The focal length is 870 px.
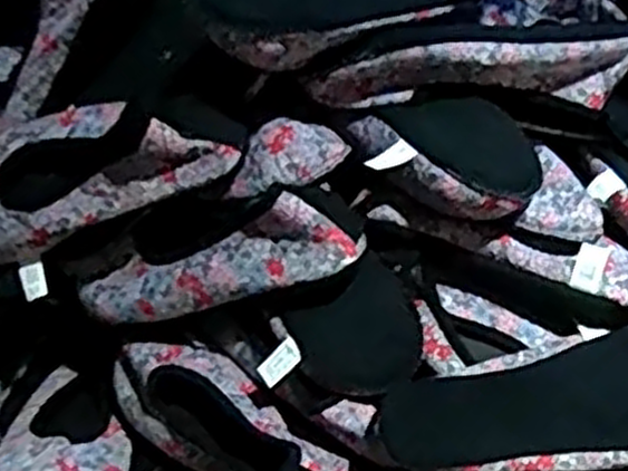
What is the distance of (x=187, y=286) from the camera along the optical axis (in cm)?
66.8

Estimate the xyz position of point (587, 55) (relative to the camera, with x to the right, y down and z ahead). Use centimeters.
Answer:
(21.0, -13.5, 65.8)

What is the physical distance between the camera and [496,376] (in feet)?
1.986

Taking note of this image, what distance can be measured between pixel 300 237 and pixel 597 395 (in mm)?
236

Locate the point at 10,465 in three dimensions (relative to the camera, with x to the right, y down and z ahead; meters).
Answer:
(-0.216, 0.173, 0.677)

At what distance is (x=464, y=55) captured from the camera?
0.641m

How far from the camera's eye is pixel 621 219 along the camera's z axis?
2.277 feet

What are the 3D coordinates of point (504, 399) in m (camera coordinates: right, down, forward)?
(0.136, 0.115, 0.590)

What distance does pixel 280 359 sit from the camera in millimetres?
641

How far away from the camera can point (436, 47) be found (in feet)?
2.093

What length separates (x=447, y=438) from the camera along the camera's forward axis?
0.577 meters

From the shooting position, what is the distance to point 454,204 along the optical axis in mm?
626

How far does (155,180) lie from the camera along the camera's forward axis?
0.651 meters
